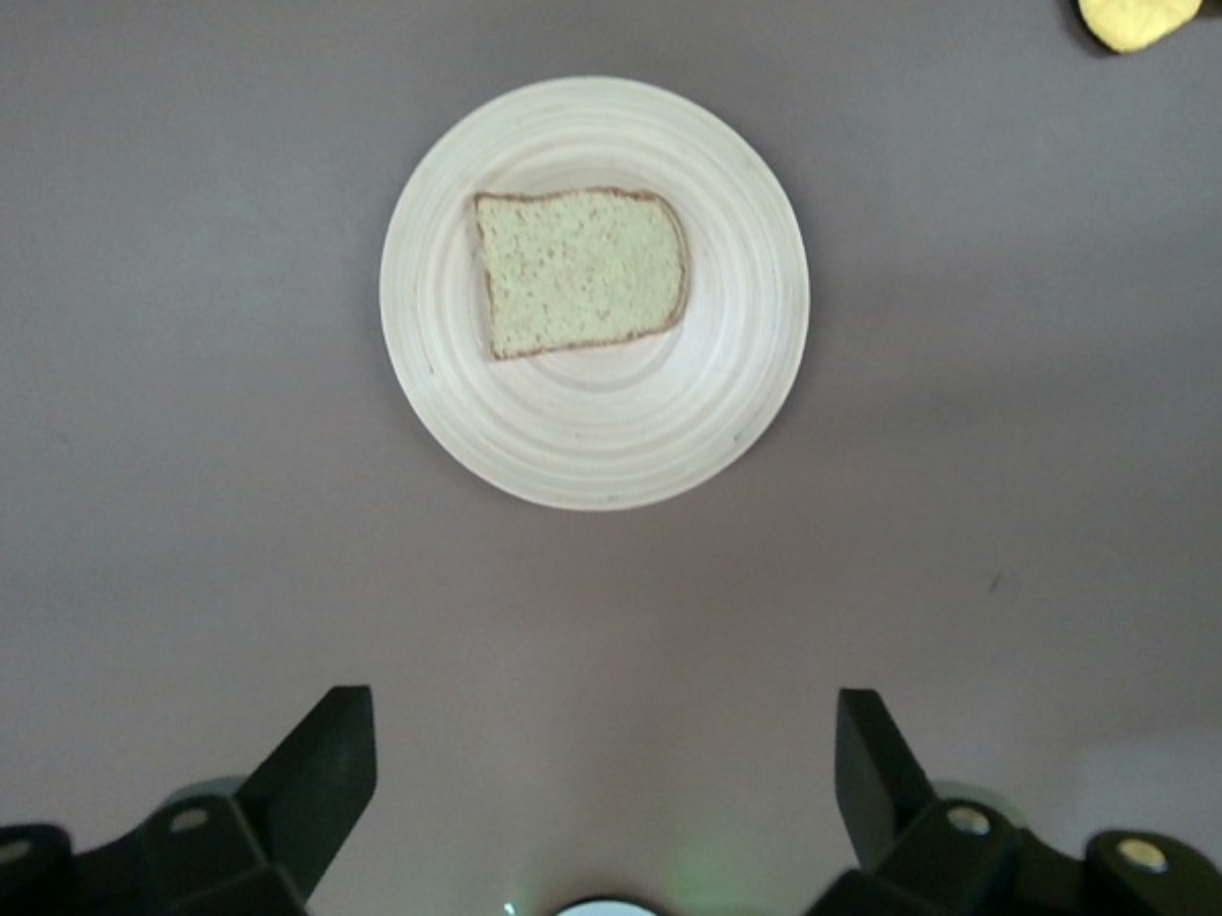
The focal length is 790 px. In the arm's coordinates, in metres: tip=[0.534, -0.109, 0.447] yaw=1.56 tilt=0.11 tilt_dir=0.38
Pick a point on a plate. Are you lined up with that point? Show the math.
Plate: pixel (615, 428)
Where the gripper would land: (616, 412)
Error right in the image ~ -0.002 m
Error up in the image ~ -0.012 m
Image right, in the arm's axes = (cos(yaw), sin(yaw)) = (cos(1.56), sin(1.56)) = (0.011, 1.000)
Image up, in the arm's axes = (-sin(yaw), cos(yaw)) = (-1.000, 0.011)
Move = error right * image right + error up * image up = -0.002 * (0.011, 1.000) + (-0.012) * (-1.000, 0.011) = (0.012, -0.002) m
Target = tip + move = (0.534, -0.109) + (0.012, -0.002) = (0.546, -0.111) m
Distance to move = sqrt(0.012**2 + (-0.002)**2) = 0.012 m
Lined up (within 0.02 m)? 0.012 < 0.02, so yes
